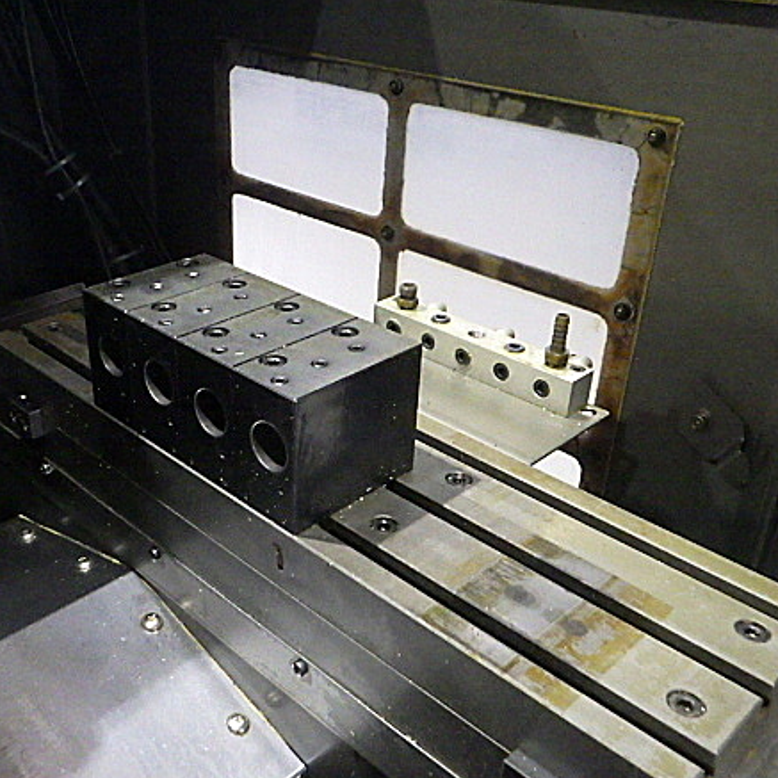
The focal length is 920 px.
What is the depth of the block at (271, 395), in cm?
51.5
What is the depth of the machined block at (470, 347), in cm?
60.8
